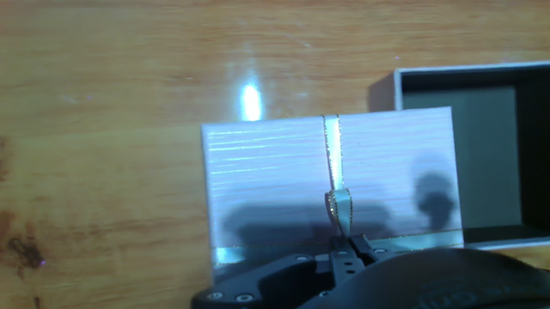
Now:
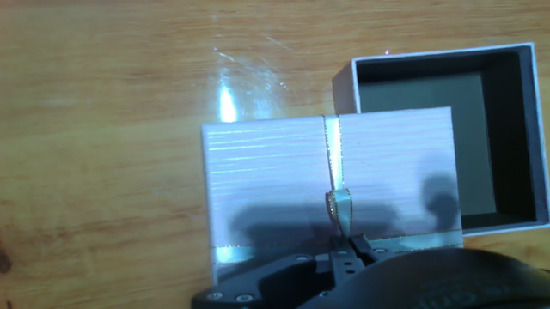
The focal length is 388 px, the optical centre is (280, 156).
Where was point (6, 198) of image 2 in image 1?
[41, 194]
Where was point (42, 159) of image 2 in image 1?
[79, 156]
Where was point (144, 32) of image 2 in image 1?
[185, 34]
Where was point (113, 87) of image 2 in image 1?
[153, 88]
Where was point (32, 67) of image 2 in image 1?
[73, 64]
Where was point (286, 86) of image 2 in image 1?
[322, 93]
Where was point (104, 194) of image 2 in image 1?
[139, 193]
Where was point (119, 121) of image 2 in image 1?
[157, 121]
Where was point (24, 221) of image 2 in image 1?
[58, 217]
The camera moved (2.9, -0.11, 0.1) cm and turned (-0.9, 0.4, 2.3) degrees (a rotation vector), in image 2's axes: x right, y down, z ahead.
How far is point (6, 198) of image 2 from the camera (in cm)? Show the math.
Match in image 1: (41, 194)
Lens distortion: small
Corrected for the turn = (41, 194) rotated by (0.9, -0.4, -2.3) degrees = (39, 198)
Parallax in x = 39 - 6 = 33 px
Pixels from centre = 39 - 280 = -241 px
Depth = (focal length · move right - pixels from centre · move ahead) / parallax = (388 · 2.9 - (-241) · 0.1) / 33 = (1125.2 - (-24.1)) / 33 = 1149.3 / 33 = 34.8 cm
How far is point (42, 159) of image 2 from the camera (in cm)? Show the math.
Match in image 1: (79, 156)
Lens distortion: small
Corrected for the turn = (79, 156) rotated by (0.9, -0.4, -2.3) degrees = (76, 158)
Parallax in x = 76 - 42 = 34 px
Pixels from centre = 76 - 280 = -204 px
Depth = (focal length · move right - pixels from centre · move ahead) / parallax = (388 · 2.9 - (-204) · 0.1) / 34 = (1125.2 - (-20.4)) / 34 = 1145.6 / 34 = 33.7 cm
